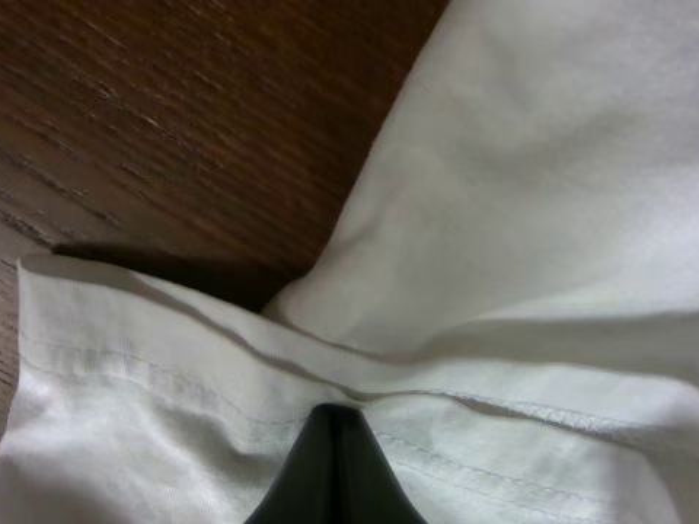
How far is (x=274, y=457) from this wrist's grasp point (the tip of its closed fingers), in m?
0.02

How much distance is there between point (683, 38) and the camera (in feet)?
0.29

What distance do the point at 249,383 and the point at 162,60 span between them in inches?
2.63

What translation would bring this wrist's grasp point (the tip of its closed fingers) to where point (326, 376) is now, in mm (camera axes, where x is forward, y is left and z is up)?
(4, 2, 10)

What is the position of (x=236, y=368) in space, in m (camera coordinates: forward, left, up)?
(0.099, 0.024, -0.022)

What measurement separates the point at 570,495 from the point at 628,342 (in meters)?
0.04

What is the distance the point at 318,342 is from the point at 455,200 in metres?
0.04

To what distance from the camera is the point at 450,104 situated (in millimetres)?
91

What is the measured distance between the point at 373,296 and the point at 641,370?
5.8cm

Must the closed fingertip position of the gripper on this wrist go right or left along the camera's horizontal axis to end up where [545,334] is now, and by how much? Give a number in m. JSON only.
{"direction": "right", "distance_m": 0.043}

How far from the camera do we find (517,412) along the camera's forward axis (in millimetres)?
100

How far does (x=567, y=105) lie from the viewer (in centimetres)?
9.0

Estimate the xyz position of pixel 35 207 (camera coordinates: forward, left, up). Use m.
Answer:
(0.096, 0.065, 0.011)

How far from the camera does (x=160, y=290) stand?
97mm

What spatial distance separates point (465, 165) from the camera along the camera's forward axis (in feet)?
0.30

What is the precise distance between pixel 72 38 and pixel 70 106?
0.51 inches

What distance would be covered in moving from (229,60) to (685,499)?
0.13 meters

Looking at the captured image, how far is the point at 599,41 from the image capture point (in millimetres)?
88

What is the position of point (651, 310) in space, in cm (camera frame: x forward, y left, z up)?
(9.7, -6.2, -1.0)

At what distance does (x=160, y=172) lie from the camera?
94 mm

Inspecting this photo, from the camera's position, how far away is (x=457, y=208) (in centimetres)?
9.3
